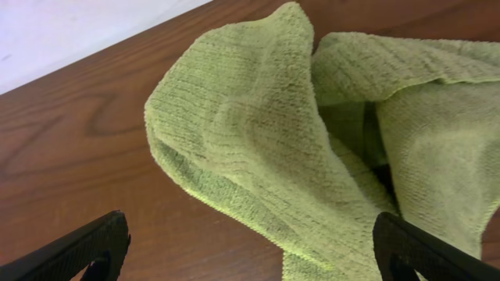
how far do my fingers have to go to hit the green cloth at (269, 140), each way
Use m. Use signs: + is right and up and forward. Answer: [0.013, 0.008, 0.067]
